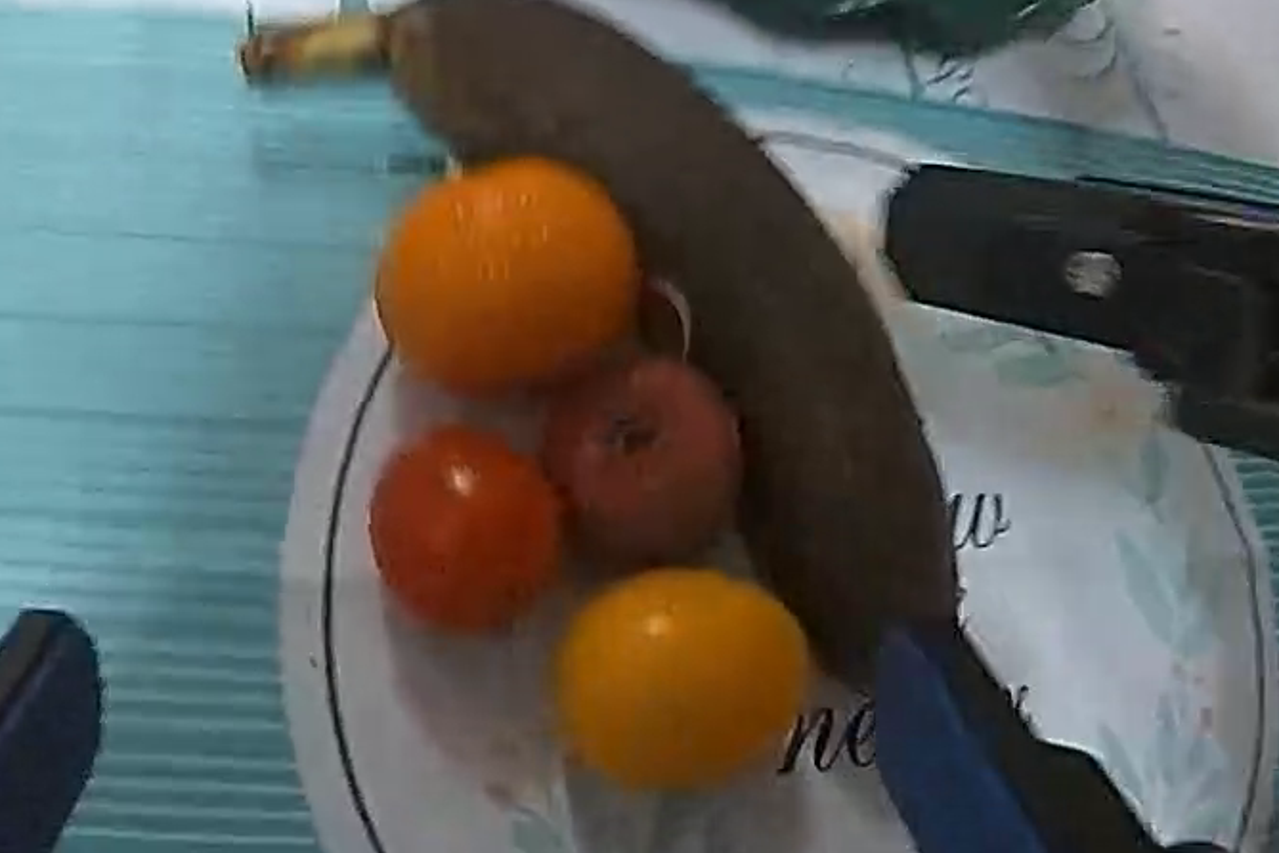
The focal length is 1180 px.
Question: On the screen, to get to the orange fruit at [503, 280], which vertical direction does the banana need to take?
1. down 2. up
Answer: 1

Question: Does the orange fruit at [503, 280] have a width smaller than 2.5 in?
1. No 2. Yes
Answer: 2

